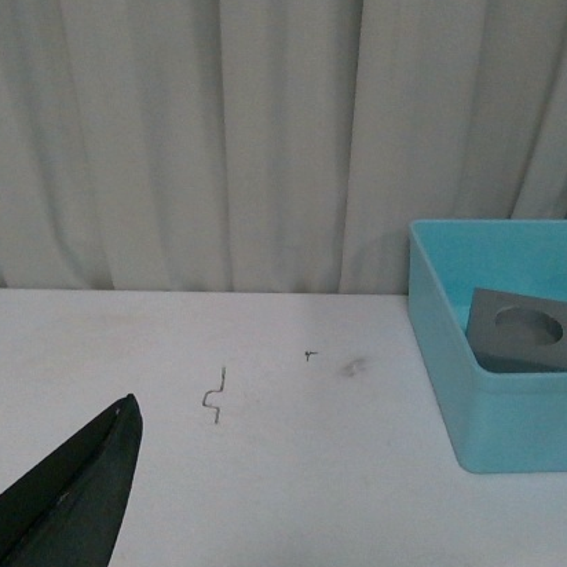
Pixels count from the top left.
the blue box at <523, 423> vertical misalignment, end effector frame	7.9 inches down
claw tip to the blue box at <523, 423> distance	12.5 inches
